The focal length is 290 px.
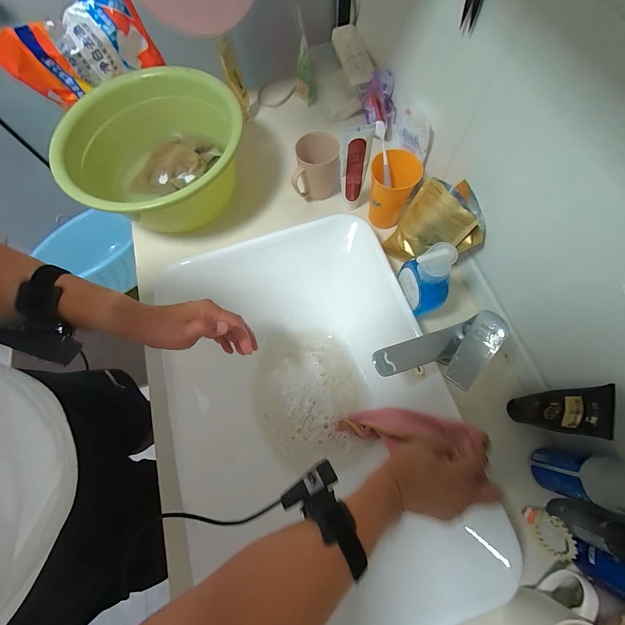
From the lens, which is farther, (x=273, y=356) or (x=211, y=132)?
(x=211, y=132)

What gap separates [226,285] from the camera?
0.550 m

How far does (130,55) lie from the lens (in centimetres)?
56.9

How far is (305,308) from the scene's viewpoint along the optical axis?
559mm

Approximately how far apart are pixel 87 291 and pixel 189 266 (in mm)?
223

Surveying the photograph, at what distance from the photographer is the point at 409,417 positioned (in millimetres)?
452

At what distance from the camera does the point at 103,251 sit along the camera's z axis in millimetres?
938

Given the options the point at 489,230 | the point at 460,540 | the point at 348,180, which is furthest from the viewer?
the point at 489,230

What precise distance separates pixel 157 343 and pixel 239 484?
0.229 metres

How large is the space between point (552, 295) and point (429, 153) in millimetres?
382

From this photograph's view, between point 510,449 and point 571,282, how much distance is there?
0.355 meters

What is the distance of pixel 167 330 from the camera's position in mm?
332

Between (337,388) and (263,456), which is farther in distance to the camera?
(337,388)

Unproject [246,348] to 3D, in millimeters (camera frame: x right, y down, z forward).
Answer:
(-93, 51, 402)

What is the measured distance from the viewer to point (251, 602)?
0.244 metres

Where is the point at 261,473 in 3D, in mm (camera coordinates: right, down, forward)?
(-73, 231, 411)

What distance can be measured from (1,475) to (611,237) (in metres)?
0.849

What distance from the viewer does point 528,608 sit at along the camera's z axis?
35.5 cm

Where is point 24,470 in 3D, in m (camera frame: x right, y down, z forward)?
(-0.254, 0.140, 0.252)

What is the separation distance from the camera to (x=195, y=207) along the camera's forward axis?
597 millimetres

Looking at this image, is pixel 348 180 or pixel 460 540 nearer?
pixel 460 540

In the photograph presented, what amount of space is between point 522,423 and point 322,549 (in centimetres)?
36.5

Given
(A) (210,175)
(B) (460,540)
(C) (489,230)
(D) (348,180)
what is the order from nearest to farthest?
(B) (460,540) → (A) (210,175) → (D) (348,180) → (C) (489,230)
